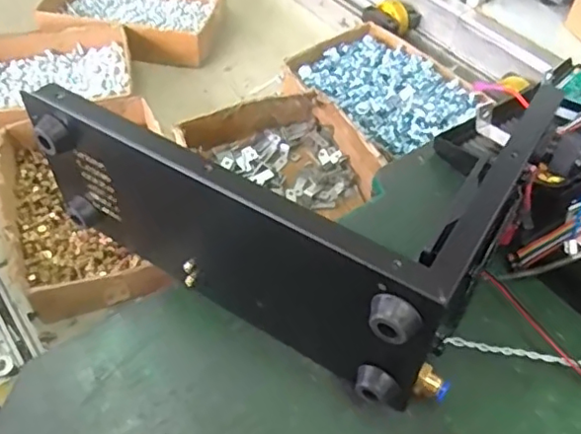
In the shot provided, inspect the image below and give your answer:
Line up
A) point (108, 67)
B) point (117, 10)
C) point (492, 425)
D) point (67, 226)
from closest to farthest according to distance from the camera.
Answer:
point (492, 425)
point (67, 226)
point (108, 67)
point (117, 10)

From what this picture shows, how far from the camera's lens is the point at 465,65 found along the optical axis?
67.7 cm

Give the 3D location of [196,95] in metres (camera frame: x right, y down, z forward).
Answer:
(-0.111, -0.143, 0.688)

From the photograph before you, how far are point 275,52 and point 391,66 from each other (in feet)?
0.505

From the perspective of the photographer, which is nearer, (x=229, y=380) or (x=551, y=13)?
(x=229, y=380)

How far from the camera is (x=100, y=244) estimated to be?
20.29 inches

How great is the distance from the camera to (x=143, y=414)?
1.177ft

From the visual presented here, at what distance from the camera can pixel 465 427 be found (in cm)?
35.7

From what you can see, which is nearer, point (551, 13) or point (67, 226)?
point (67, 226)

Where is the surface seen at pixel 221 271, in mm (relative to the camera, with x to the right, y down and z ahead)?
(-47, 38, 404)

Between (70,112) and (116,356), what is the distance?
158mm

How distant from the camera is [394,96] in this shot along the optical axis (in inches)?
24.49

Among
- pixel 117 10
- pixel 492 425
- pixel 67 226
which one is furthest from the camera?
pixel 117 10

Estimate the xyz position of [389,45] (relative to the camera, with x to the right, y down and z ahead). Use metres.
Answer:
(0.116, -0.201, 0.688)

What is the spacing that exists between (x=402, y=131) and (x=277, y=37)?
25.7cm

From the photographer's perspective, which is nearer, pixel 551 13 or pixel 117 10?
pixel 551 13

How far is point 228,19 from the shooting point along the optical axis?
815 millimetres

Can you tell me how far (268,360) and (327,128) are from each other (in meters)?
0.300

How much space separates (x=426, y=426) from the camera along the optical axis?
14.00 inches

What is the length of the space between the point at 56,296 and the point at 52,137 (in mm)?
160

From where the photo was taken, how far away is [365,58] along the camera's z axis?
2.212 ft

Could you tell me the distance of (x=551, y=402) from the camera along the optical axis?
1.201ft

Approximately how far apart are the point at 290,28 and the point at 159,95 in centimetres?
20.3
